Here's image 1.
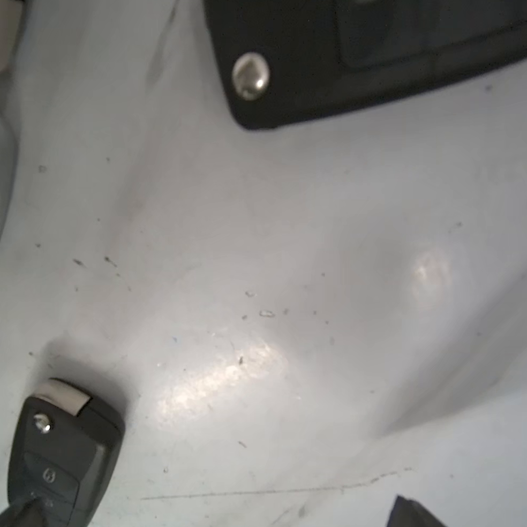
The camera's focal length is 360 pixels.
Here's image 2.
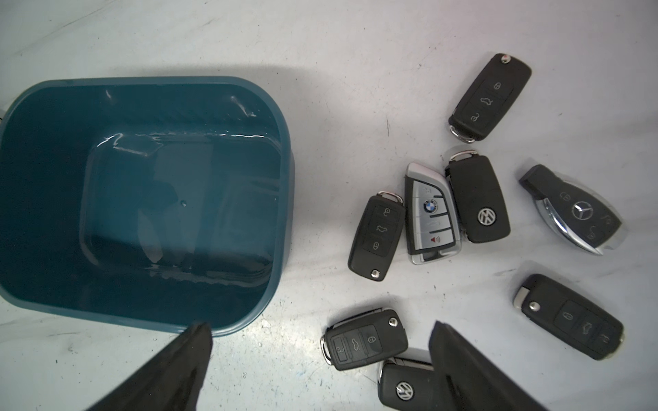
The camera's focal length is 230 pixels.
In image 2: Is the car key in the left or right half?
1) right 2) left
1
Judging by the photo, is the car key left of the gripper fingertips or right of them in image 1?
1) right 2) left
2
